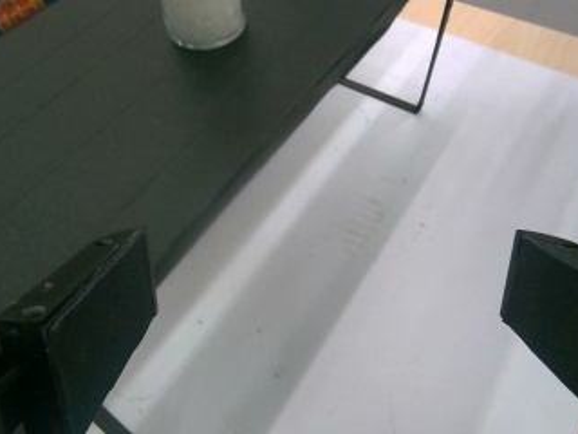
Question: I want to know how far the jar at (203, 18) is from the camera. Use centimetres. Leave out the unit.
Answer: 20.9

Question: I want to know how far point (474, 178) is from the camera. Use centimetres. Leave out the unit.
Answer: 47.8

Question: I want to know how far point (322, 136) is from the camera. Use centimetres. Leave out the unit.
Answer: 51.8

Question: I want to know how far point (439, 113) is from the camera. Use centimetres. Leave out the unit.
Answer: 53.1

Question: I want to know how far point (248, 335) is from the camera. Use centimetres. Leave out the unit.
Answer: 39.2

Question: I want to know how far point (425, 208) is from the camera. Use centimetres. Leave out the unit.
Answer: 46.1

